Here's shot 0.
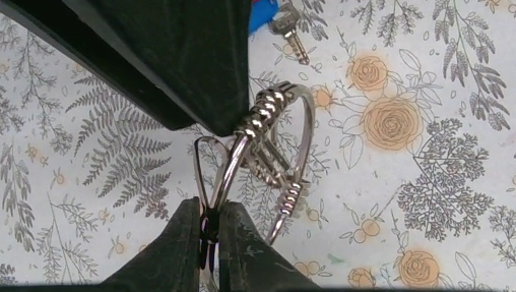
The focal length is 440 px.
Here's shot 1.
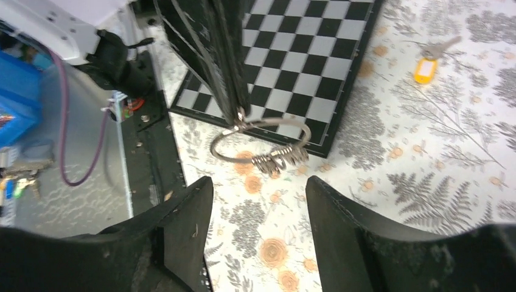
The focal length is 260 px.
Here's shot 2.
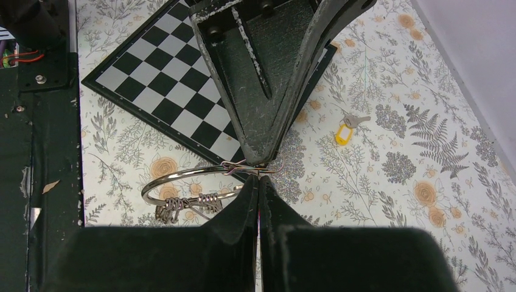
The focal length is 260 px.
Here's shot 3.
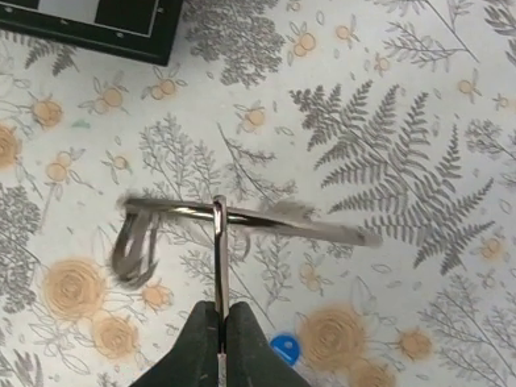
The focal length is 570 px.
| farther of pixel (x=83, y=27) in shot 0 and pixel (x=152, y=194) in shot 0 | pixel (x=152, y=194) in shot 0 |
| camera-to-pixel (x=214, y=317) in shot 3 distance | 12 cm |
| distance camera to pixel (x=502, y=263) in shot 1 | 3 cm |
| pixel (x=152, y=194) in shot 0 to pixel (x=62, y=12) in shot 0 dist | 26 cm |
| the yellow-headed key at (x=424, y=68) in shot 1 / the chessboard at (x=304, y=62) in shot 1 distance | 18 cm |
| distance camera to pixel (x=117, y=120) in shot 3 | 37 cm |
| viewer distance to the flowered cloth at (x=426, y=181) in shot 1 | 33 cm |
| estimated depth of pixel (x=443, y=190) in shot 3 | 38 cm |
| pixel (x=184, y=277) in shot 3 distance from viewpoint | 37 cm |
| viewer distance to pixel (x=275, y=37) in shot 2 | 14 cm |
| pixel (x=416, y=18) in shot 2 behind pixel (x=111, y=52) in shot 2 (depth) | 13 cm |
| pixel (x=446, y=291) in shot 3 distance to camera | 38 cm |
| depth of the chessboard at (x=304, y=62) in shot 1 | 43 cm |
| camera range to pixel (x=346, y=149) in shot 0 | 34 cm |
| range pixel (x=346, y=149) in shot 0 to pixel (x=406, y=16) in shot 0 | 11 cm |
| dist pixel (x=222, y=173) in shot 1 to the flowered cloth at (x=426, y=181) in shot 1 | 30 cm |
